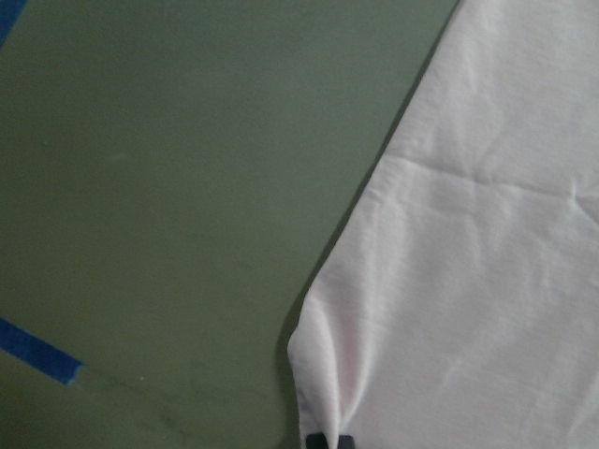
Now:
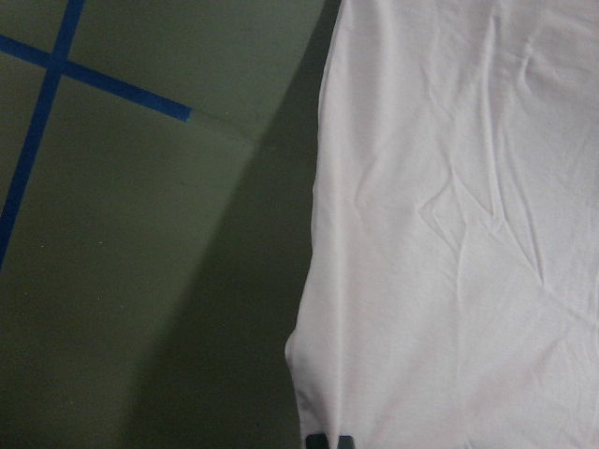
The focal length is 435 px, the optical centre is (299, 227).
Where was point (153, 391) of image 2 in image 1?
out of view
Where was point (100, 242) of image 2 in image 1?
out of view
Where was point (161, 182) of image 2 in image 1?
[15, 435]
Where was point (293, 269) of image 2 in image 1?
out of view
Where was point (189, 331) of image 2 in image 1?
out of view
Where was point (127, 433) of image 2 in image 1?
out of view
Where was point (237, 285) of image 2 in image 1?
out of view
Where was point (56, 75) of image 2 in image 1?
out of view
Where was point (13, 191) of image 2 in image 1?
out of view
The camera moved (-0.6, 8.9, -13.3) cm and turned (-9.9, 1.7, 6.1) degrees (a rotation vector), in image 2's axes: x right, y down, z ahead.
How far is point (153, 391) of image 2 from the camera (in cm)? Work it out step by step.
Match in image 1: out of view, so can't triangulate
Depth ≈ 31.4 cm
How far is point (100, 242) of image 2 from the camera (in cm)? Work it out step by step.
Match in image 1: out of view, so can't triangulate
Depth ≈ 30.1 cm
